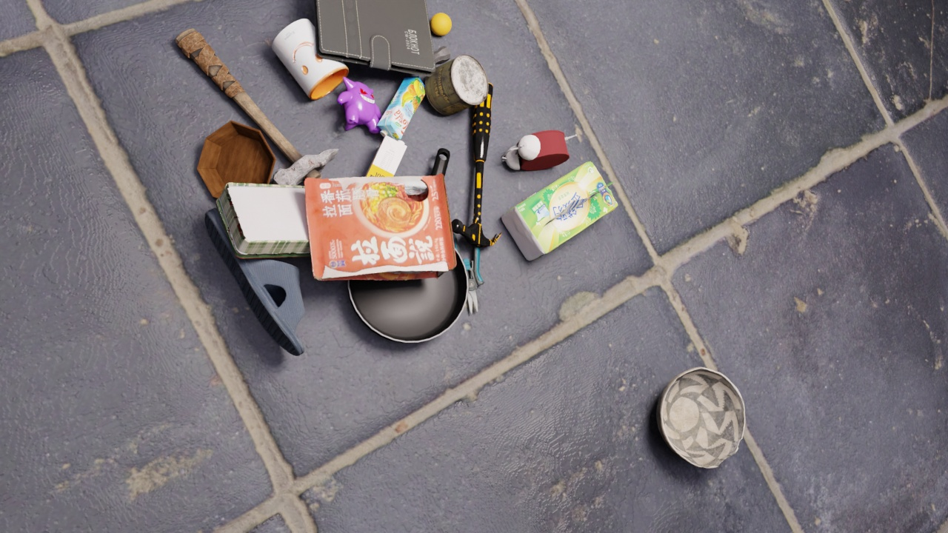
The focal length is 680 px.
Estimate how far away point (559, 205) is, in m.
1.164
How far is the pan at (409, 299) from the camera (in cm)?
116.5
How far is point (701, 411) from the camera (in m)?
1.226
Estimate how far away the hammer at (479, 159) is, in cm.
123.0
